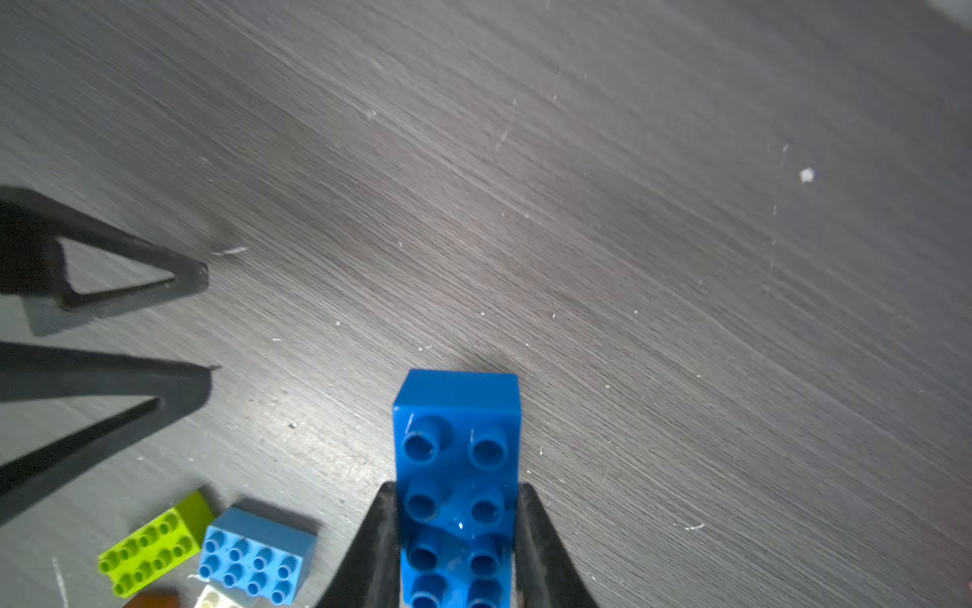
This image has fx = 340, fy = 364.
Q1. How far forward of the tool tip is the lime green brick seen at [163, 543], along the tool axis? [inches]
A1. 2.6 inches

Q2. How much higher or lower than the tool line is the lime green brick seen at [163, 543], as seen by the wrist camera? [inches]
A2. down: 5.3 inches

Q3. Which way, and how far, should the hand shift sideways to be centered on the lime green brick seen at [163, 543]? [inches]
A3. left: 8.0 inches

Q4. Calculate the end-effector-frame translation, excluding approach, that aligns the gripper with the blue brick seen at [457, 416]. [inches]
A4. left: 0.4 inches, up: 1.2 inches

Q5. Need depth of the blue brick seen at [457, 416] from the camera. [inches]
A5. 3.1 inches

